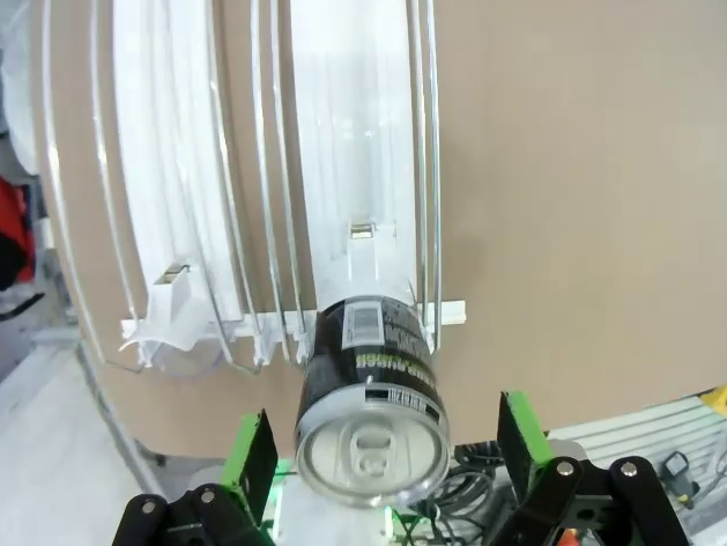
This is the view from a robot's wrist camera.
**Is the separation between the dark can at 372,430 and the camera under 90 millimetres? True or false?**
False.

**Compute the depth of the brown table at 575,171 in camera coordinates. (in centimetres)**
~24.3 centimetres.

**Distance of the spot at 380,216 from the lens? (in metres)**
~0.246 metres.

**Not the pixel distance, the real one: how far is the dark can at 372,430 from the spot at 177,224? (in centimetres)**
~18.6 centimetres.

